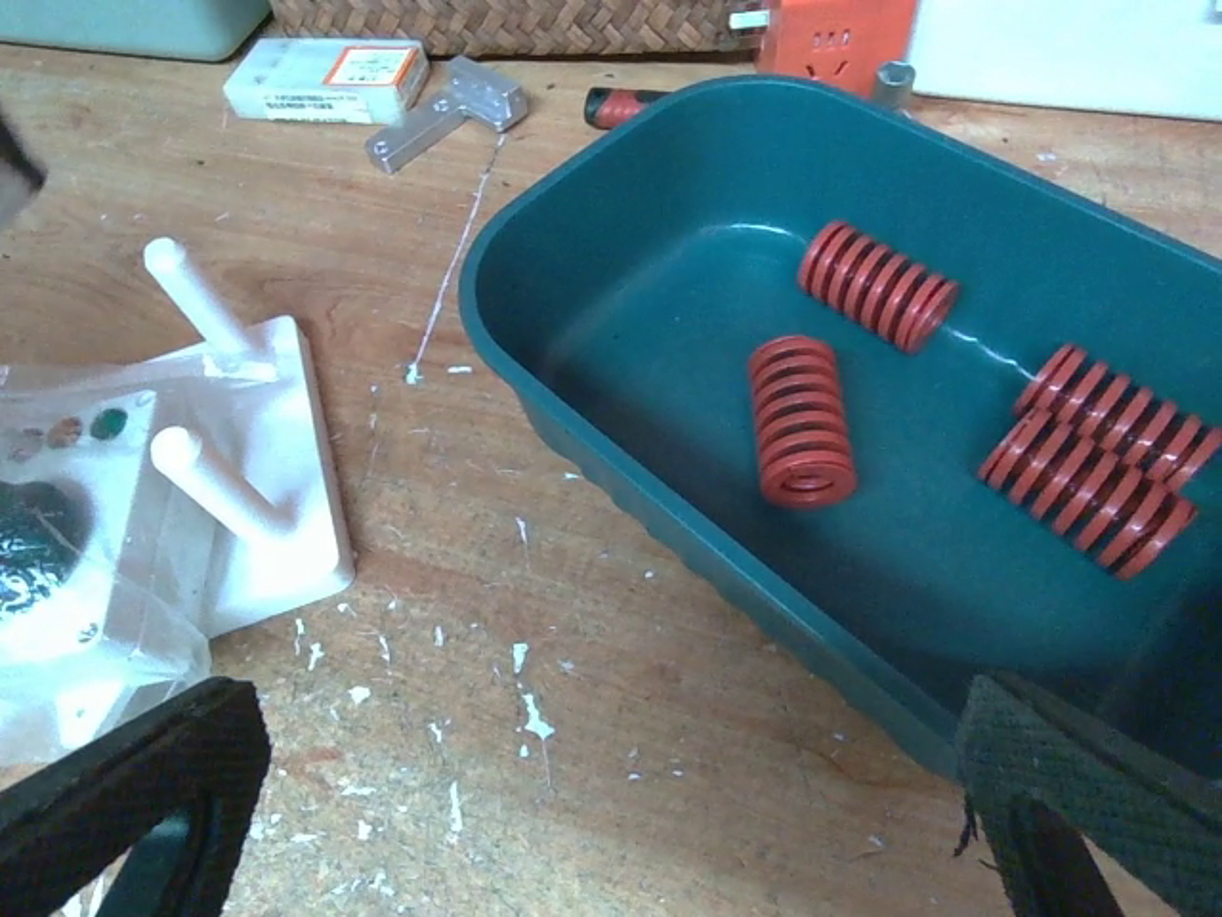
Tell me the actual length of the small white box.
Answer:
Maybe 10.1 cm.
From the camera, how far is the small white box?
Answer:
It's 37.6 cm away.
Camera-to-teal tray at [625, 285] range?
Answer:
The teal tray at [625, 285] sits about 29.9 cm away.
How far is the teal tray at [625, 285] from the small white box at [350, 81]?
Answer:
Around 20.0 cm.
